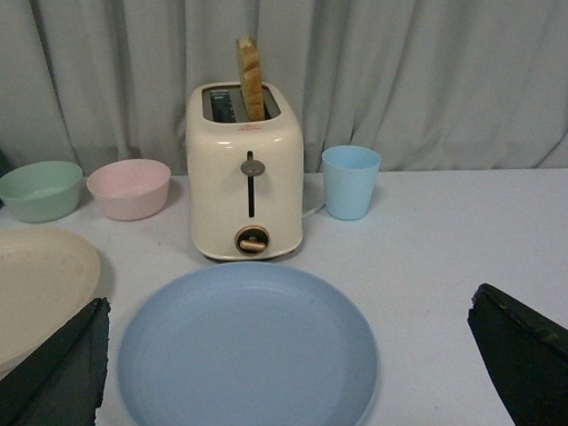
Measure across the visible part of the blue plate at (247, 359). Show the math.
Actual size ≈ 22.1 cm
Opposite edges: (117, 362), (378, 362)
Apparent size = 378 - 117 = 261 px
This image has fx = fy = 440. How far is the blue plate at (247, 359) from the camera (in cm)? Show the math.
Distance from the camera = focal length * actual size / apparent size = 440 * 22.1 / 261 = 37.3 cm
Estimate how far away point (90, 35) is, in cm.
57.2
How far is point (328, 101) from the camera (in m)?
0.64
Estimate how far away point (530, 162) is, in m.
0.71
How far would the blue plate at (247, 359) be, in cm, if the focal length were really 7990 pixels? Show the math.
Distance from the camera = focal length * actual size / apparent size = 7990 * 22.1 / 261 = 676.5 cm
